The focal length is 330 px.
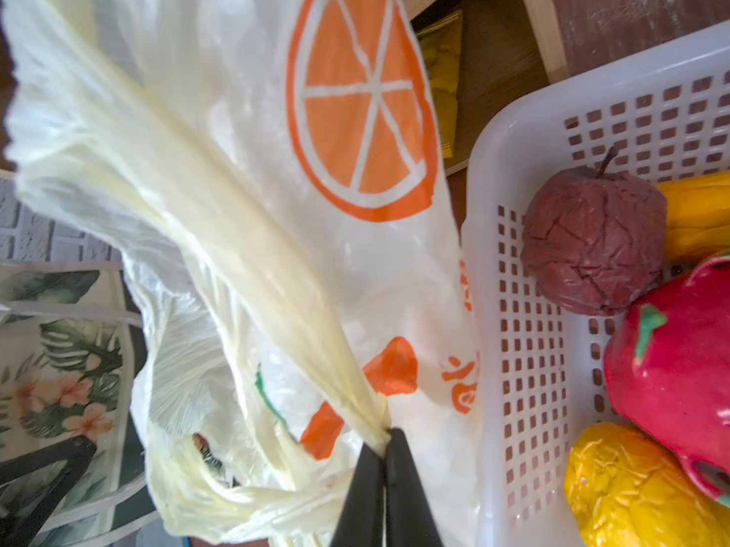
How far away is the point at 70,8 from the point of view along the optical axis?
0.06m

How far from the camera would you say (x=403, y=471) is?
75 millimetres

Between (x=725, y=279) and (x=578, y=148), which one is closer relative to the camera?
(x=725, y=279)

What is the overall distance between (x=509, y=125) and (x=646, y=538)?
0.654 feet

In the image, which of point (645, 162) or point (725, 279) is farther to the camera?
point (645, 162)

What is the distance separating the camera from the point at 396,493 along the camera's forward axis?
0.231 feet

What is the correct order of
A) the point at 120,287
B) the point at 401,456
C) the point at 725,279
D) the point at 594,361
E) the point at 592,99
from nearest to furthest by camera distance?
the point at 401,456
the point at 725,279
the point at 592,99
the point at 594,361
the point at 120,287

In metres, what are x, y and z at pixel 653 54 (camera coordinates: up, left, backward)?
(0.092, -0.130, -0.139)

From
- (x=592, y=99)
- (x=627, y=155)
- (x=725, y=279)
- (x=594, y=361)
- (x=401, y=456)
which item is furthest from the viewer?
(x=594, y=361)

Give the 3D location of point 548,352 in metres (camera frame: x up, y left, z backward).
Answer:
(-0.048, -0.118, -0.211)

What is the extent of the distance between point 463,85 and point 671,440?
27.4cm

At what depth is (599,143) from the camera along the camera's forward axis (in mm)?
181

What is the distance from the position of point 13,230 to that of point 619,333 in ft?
2.92

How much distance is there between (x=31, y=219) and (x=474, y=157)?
2.672ft

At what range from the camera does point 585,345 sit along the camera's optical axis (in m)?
0.23

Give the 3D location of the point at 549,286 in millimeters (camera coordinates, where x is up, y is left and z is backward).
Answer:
(-6, -100, -177)

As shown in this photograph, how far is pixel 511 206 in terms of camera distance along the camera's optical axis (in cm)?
19.7

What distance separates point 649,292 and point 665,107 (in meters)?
0.09

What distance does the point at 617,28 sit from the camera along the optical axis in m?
0.24

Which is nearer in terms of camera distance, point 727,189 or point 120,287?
point 727,189

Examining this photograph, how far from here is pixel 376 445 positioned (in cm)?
8.3

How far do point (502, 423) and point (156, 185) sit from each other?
0.589 ft

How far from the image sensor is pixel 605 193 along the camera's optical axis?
0.498 feet
